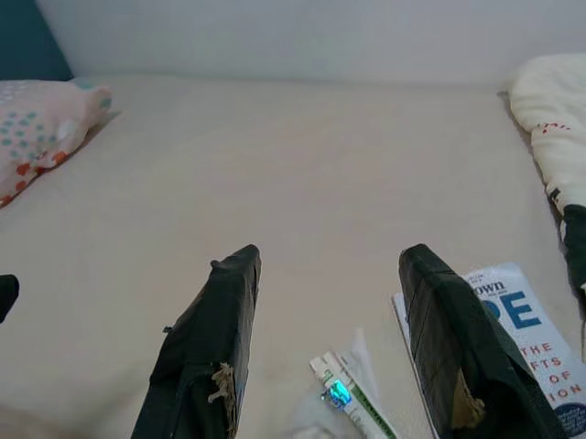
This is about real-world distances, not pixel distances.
How far from pixel (529, 72) is pixel (334, 65)?
Approx. 40.1 cm.
How far from pixel (299, 229) is pixel (156, 262)?
Approx. 20.5 cm.
How far from pixel (537, 118) is pixel (526, 264)?
Approx. 31.6 cm.
Guess how far pixel (526, 264) is from the lens.
Approx. 44.2 cm.
Is the camera more than 100 cm away from pixel (283, 191)?
No.
Give the depth of pixel (156, 262) relative to the camera.
Approx. 51.7 cm.
If I'm looking through this camera, how far away is pixel (334, 65)?
Approx. 88.5 cm.
Give the depth of pixel (299, 229) relative to the camera.
Approx. 53.8 cm.
